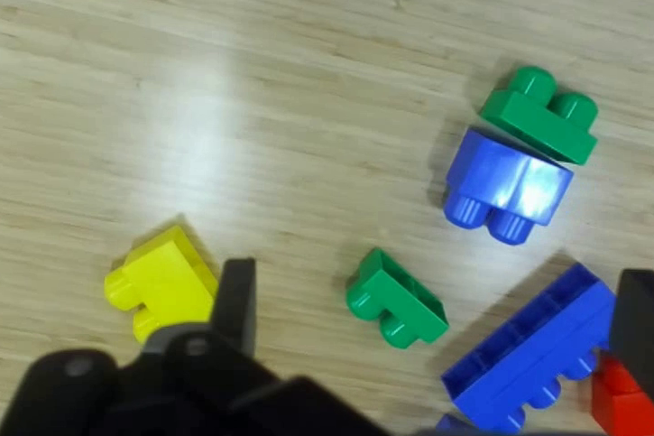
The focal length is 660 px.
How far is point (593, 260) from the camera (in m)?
0.46
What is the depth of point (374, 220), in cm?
43.6
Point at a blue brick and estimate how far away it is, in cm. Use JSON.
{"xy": [534, 351], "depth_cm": 43.7}
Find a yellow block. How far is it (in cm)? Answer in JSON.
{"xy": [161, 282], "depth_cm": 40.0}
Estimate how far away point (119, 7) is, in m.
0.38
